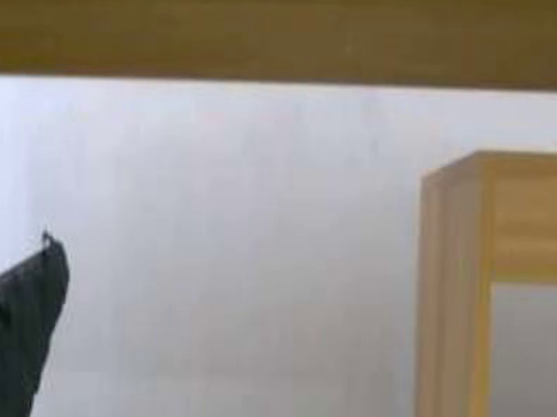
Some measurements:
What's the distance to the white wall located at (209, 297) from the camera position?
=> 1.151 m
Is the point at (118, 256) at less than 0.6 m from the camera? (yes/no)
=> No
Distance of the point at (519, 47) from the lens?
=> 0.840 m
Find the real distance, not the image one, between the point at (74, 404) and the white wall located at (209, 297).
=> 0.278 m
